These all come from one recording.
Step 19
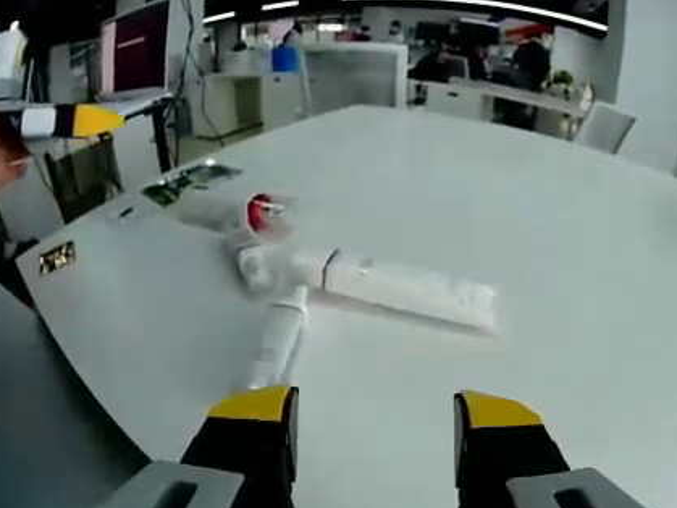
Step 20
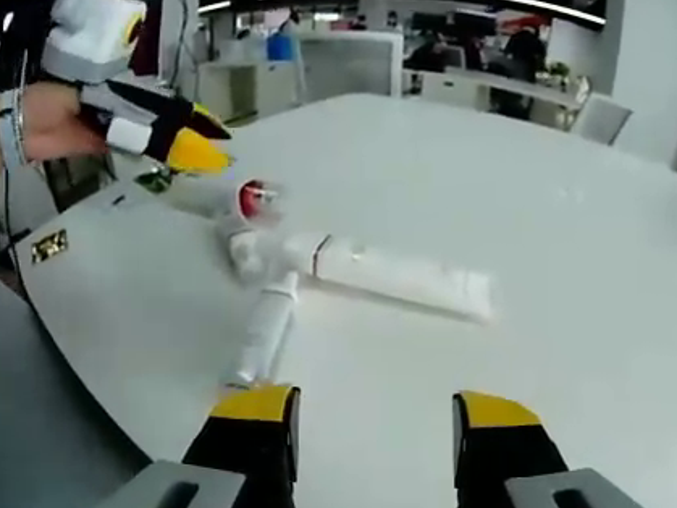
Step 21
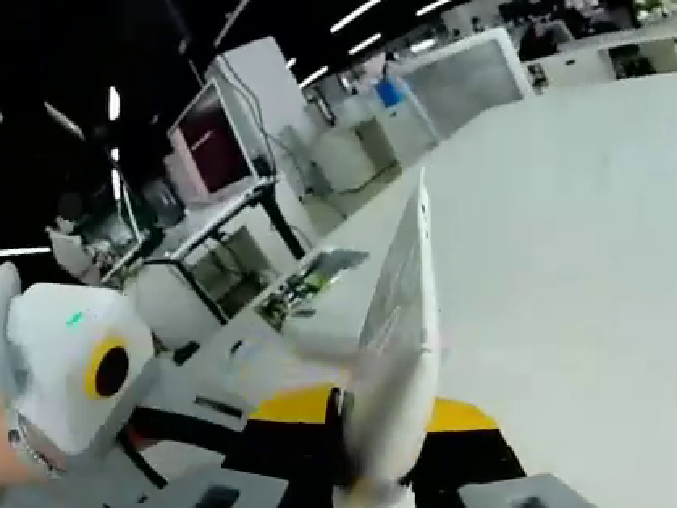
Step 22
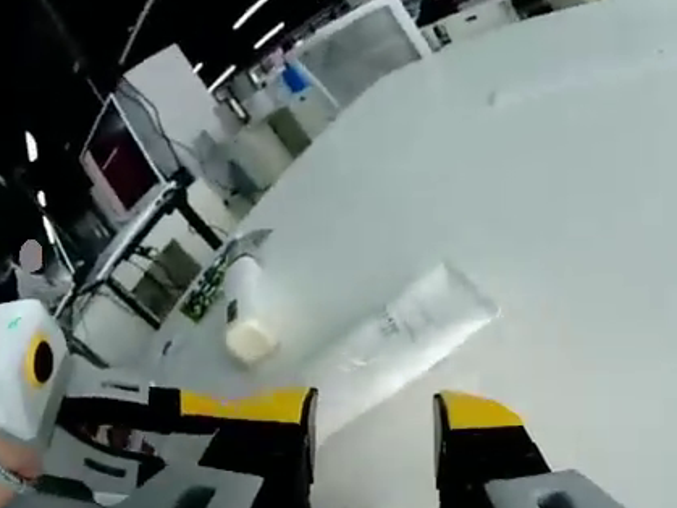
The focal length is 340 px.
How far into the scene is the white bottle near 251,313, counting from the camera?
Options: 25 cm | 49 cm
25 cm
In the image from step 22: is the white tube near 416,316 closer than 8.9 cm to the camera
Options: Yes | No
No
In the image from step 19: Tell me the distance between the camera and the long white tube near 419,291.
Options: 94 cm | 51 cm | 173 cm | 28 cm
28 cm
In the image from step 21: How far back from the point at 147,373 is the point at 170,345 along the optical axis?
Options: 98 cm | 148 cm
148 cm
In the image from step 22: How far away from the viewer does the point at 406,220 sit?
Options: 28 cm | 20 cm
28 cm
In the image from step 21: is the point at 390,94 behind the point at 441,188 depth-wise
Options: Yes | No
Yes
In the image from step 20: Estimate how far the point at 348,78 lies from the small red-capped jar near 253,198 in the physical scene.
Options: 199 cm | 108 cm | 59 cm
108 cm
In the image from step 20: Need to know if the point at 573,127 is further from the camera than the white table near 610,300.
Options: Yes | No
Yes
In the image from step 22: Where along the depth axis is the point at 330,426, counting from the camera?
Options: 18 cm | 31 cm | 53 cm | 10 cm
18 cm
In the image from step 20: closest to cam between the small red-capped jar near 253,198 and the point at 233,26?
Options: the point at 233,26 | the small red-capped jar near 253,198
the small red-capped jar near 253,198
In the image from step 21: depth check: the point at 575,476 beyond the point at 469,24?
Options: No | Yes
No
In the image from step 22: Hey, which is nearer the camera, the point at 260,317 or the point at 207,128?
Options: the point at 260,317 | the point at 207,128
the point at 260,317
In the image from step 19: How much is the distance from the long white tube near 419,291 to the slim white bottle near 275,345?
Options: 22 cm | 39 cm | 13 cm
13 cm
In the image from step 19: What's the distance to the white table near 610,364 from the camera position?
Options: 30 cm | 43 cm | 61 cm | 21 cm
21 cm
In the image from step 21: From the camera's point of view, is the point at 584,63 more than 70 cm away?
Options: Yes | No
Yes
